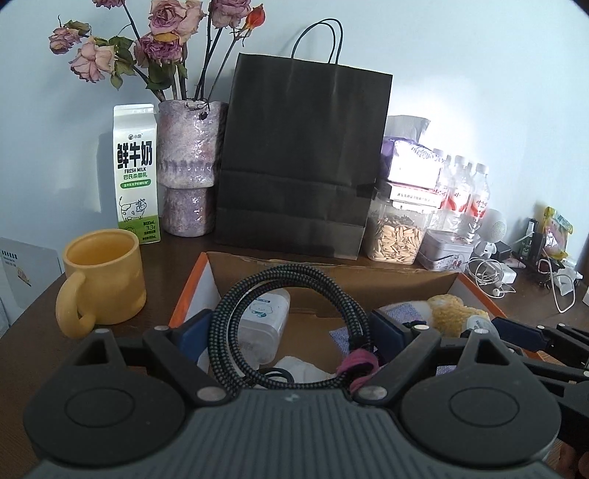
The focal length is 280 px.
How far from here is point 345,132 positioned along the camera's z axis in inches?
15.91

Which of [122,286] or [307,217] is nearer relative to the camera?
[122,286]

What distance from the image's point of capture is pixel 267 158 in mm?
424

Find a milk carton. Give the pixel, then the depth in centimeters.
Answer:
(136, 172), 36.8 centimeters

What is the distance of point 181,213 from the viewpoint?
0.454m

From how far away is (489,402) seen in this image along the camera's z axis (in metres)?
0.045

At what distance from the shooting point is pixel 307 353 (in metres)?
0.264

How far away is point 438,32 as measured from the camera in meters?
0.396

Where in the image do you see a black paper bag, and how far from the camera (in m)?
(302, 165), 0.428 m

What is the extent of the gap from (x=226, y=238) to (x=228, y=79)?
0.968ft

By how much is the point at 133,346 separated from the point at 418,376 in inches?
3.72

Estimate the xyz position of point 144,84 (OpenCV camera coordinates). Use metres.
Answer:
(-0.311, -0.339, 0.445)

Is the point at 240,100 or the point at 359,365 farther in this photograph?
the point at 240,100

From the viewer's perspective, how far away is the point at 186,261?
40.2cm

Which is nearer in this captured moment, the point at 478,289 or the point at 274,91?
the point at 478,289

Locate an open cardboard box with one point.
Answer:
[331, 264]

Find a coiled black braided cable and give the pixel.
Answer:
[279, 279]

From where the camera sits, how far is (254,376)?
121 mm

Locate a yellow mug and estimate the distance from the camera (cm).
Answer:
(103, 272), 22.1 cm

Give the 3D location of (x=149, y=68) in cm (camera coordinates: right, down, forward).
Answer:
(-23.2, -28.8, 33.3)

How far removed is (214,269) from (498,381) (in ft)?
0.909
